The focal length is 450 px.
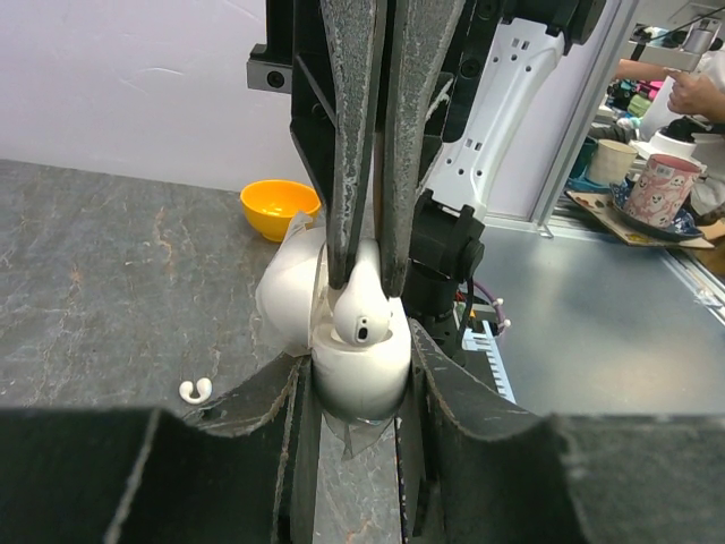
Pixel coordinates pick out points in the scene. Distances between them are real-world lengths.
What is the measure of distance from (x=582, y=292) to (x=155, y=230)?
620 millimetres

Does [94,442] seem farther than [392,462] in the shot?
No

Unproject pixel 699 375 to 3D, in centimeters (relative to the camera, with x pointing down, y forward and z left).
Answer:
(12.6, 54.2, -40.8)

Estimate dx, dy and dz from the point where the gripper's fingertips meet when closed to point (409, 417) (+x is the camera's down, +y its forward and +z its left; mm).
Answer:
(15, -47, -11)

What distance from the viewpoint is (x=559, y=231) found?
813mm

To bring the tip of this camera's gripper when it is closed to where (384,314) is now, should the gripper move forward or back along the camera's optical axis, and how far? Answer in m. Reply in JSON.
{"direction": "back", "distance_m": 0.049}

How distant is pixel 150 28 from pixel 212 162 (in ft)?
0.684

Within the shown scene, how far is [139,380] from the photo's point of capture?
16.07 inches

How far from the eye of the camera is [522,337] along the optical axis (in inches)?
21.63

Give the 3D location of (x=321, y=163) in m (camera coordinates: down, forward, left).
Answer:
(-0.033, 0.135, 0.015)

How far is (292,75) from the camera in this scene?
0.140 m

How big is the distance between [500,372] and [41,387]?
446mm

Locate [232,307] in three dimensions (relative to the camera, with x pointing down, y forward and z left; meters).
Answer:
(0.039, 0.509, 0.156)

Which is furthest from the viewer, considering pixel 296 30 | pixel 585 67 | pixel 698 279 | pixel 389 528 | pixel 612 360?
pixel 698 279

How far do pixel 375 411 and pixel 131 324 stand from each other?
0.437 metres

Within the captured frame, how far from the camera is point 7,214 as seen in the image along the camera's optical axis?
1.917ft

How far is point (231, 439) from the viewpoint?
0.042 metres

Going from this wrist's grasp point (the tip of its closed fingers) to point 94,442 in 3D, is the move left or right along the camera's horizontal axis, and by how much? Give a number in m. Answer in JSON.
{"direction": "left", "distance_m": 0.018}

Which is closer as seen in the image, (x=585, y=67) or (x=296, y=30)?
(x=296, y=30)

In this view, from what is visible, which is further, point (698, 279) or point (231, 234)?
point (698, 279)

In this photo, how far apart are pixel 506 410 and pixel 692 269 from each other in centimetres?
89.5

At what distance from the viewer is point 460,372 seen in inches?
3.98

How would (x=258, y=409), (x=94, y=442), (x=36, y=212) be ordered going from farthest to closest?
(x=36, y=212)
(x=258, y=409)
(x=94, y=442)

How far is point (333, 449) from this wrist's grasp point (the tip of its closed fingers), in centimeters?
27.1

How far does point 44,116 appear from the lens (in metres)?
0.705

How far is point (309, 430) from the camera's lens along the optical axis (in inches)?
3.72
